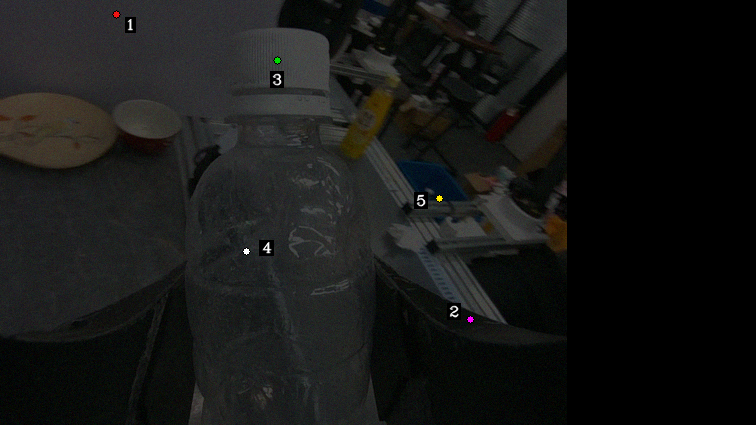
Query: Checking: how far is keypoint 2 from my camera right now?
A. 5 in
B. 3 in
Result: B
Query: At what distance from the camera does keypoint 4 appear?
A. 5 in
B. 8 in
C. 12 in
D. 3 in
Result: D
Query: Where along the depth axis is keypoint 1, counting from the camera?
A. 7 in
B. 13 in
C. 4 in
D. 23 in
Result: D
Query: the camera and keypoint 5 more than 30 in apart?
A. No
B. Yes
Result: B
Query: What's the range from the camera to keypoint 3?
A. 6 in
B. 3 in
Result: B
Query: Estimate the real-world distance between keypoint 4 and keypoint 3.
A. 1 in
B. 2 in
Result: B
